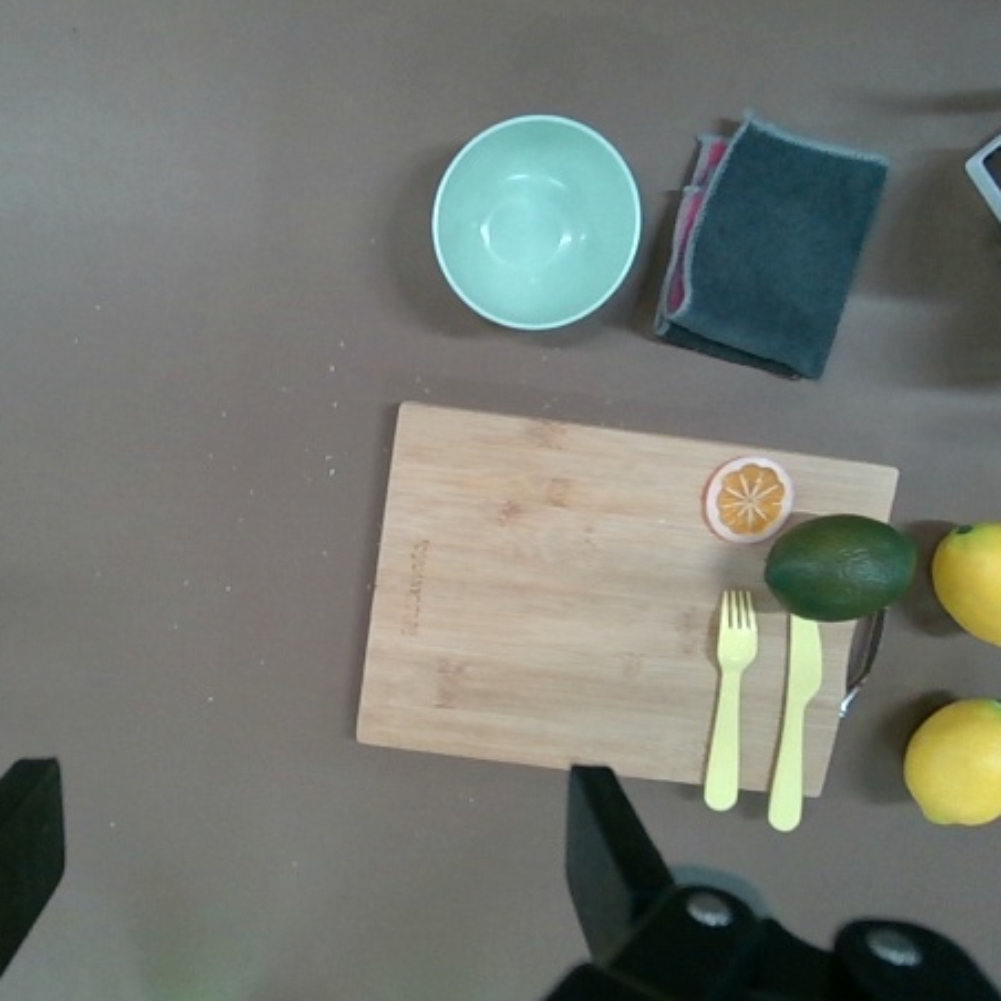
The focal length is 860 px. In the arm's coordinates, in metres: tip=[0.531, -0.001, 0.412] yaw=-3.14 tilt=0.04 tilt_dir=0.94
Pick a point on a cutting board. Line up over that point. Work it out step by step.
Cutting board: at (554, 574)
Going straight down, the gripper lands at: (374, 468)
Gap right in the picture ~ 0.119 m
Gap up in the picture ~ -0.070 m
Picture right, in the arm's axes = (cos(yaw), sin(yaw)) = (cos(-3.14), sin(-3.14)) = (-1.000, -0.002)
Picture up, in the arm's axes = (-sin(yaw), cos(yaw)) = (0.002, -1.000)
Move = gap right * picture right + gap up * picture up = 0.119 * (-1.000, -0.002) + (-0.070) * (0.002, -1.000) = (-0.119, 0.070) m
Goal = tip + move = (0.531, -0.001) + (-0.119, 0.070) = (0.412, 0.069) m
Length of the move = sqrt((-0.119)**2 + 0.070**2) = 0.138 m
Lined up before moving (within 0.02 m)? 0.138 >= 0.02, so no
